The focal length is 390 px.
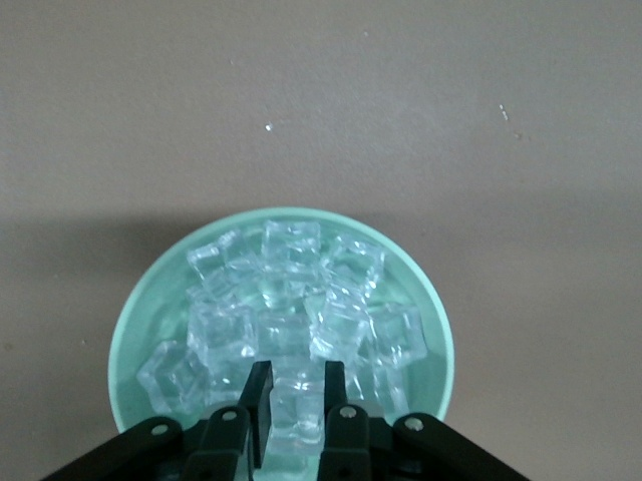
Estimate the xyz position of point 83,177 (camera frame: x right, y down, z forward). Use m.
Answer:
(-0.113, -0.030, 0.181)

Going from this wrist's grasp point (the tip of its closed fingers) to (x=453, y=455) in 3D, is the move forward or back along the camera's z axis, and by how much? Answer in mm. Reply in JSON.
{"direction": "back", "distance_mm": 68}

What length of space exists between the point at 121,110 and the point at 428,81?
14.8 centimetres

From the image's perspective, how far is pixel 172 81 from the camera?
7.05 inches

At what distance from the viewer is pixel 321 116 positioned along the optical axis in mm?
189

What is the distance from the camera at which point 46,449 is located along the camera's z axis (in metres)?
0.198

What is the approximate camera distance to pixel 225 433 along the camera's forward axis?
108mm

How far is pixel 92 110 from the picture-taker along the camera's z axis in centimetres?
17.7

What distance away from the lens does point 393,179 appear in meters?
0.197

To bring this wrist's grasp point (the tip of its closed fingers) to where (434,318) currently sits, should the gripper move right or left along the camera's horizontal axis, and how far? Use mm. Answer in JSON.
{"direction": "right", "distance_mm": 58}

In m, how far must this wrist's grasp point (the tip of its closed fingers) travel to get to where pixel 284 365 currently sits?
0.011

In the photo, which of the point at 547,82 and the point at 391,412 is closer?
the point at 391,412

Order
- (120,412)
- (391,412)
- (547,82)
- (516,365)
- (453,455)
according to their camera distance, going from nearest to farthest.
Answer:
1. (453,455)
2. (120,412)
3. (391,412)
4. (547,82)
5. (516,365)

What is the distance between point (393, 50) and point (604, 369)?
0.218 meters

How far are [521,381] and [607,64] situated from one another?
17.8 cm

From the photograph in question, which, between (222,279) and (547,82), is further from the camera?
(547,82)

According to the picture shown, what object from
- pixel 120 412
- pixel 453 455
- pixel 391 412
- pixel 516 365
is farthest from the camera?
pixel 516 365

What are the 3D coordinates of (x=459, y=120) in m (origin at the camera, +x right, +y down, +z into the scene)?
(0.070, -0.062, 0.197)

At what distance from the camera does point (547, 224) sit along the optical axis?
21.0 cm

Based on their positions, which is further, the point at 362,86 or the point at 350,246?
the point at 362,86

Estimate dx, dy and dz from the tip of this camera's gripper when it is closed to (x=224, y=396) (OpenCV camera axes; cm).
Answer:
(-3.3, 0.9, 0.7)

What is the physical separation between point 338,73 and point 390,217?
75mm

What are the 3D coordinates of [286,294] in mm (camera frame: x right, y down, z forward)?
(-16, 23, 173)

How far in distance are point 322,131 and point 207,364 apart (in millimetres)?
120

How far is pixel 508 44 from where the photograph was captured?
7.62 inches

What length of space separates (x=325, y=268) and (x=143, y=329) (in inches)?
3.06

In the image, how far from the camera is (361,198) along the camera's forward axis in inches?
7.76
